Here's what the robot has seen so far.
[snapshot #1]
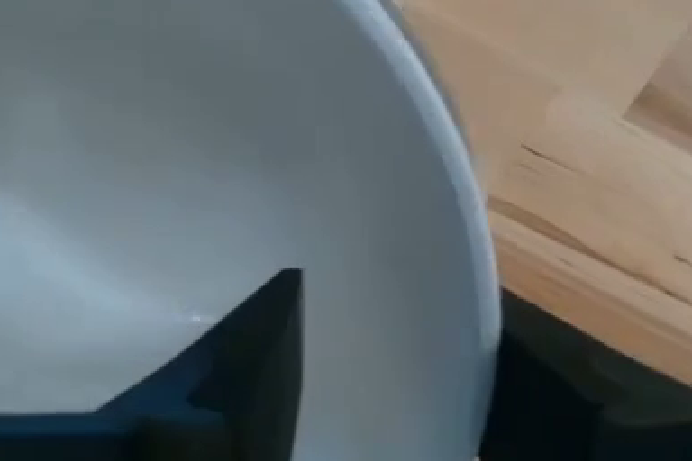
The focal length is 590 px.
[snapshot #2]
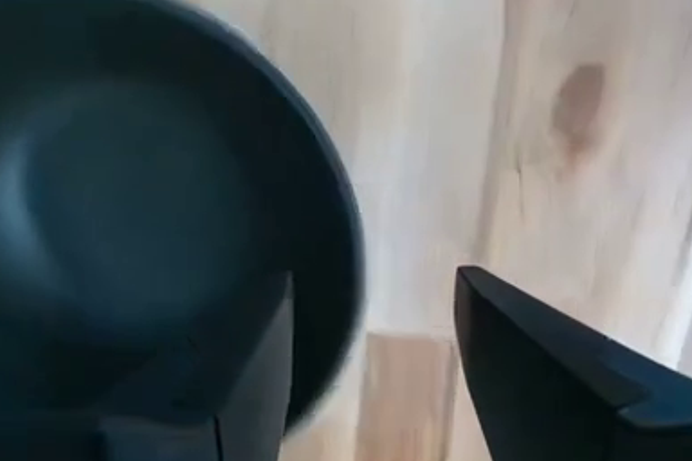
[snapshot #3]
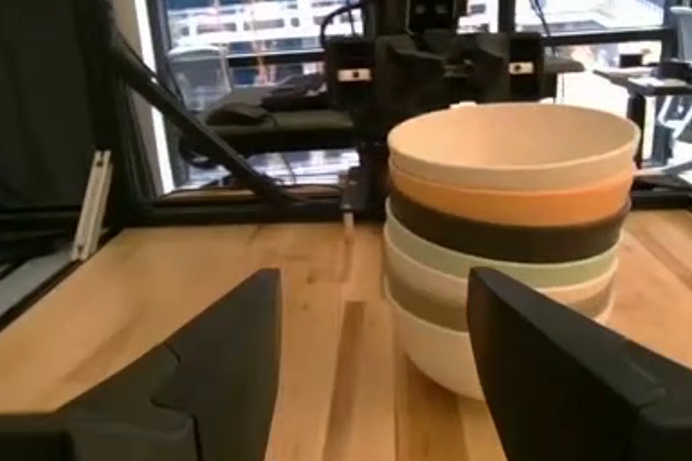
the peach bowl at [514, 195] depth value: 287 millimetres
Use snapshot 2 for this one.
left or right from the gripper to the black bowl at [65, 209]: left
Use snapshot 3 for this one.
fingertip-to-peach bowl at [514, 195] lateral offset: 82 millimetres right
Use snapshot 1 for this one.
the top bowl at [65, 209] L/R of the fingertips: left
